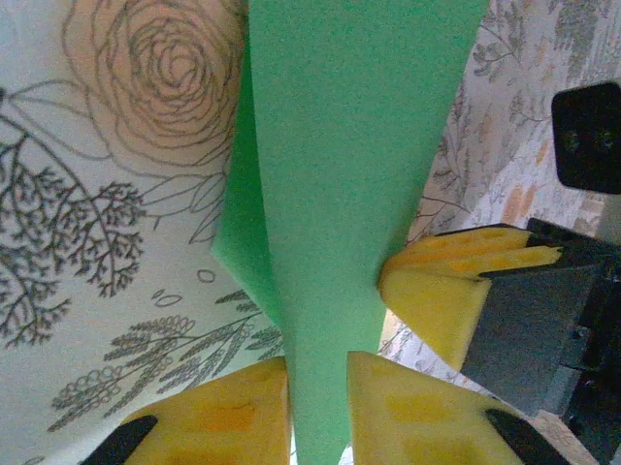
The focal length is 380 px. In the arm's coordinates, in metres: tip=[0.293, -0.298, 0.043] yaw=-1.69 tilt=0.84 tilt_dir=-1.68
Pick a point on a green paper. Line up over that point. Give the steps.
Green paper: at (356, 77)
Where the gripper would land: (253, 326)
Error right in the picture ≈ 0.041 m
Error up in the picture ≈ 0.065 m
Picture right, in the arm's axes = (cos(yaw), sin(yaw)) = (cos(-1.69), sin(-1.69)) = (-0.119, -0.993)
Picture up, in the arm's axes = (-sin(yaw), cos(yaw)) = (0.993, -0.119)
Move = error right × picture right + error up × picture up = 0.041 × (-0.119, -0.993) + 0.065 × (0.993, -0.119) = (0.060, -0.048) m
New position = tip + move = (0.293, -0.298) + (0.060, -0.048) = (0.353, -0.346) m
Length of the move = √(0.060² + (-0.048)²) = 0.077 m
Already lined up (within 0.02 m)? 0.077 ≥ 0.02, so no
